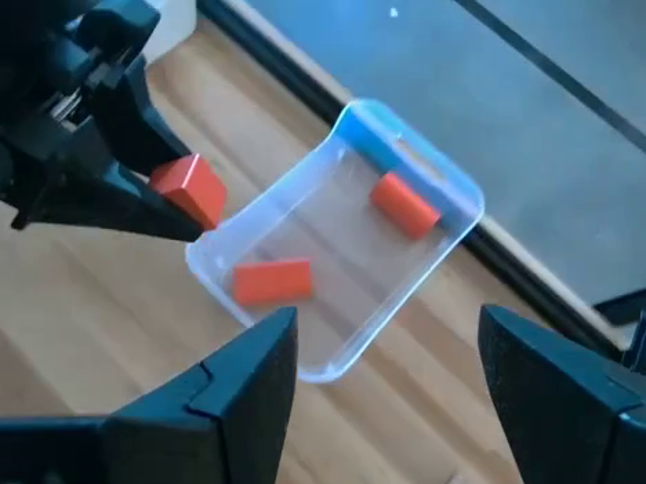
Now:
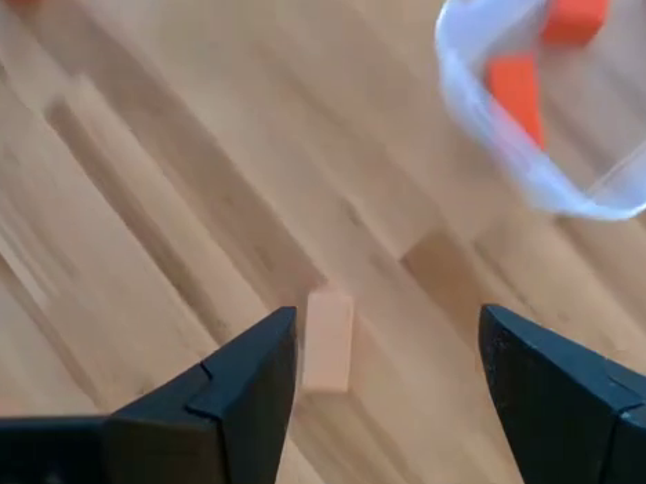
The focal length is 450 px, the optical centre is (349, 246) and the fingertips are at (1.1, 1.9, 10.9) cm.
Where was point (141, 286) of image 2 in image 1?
out of view
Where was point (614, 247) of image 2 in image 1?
[360, 390]
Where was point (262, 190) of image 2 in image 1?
[50, 379]
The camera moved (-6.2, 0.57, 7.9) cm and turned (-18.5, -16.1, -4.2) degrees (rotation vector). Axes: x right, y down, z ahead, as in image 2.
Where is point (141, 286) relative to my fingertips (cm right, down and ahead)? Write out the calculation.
In image 1: out of view, so can't triangulate
Depth by eye ~ 31.7 cm
Right of the camera = (x - centre x) * depth / focal length = (141 - 349) * 31.7 / 450 = -14.7 cm
Down from the camera = (y - centre y) * depth / focal length = (286 - 246) * 31.7 / 450 = 2.8 cm
From the fingertips = (right, down, depth) - fingertips = (-14.7, 2.8, 31.7) - (1.1, 1.9, 10.9) = (-15.8, 0.9, 20.8) cm
Between the fingers? no
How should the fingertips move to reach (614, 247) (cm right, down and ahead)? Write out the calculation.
In image 1: (360, 390)
Lens distortion: small
With the camera's turn undone = (360, 390) rotated by (18.5, 16.1, 4.2) degrees = (483, 247)
Parallax in x = 483 - 614 = -131 px
Pixels from centre = 483 - 349 = 134 px
Depth = (focal length * move right - pixels from centre * move ahead) / parallax = (450 * (-6.2) - 134 * 7.9) / (-131) = (-2790 - 1058.6) / (-131) = -3848.6 / (-131) = 29.4 cm
Right of the camera ~ 17.5 cm
Down from the camera ~ 0.0 cm
From the fingertips = (right, down, depth) - fingertips = (17.5, 0.0, 29.4) - (1.1, 1.9, 10.9) = (16.4, -1.9, 18.5) cm
Between the fingers? no
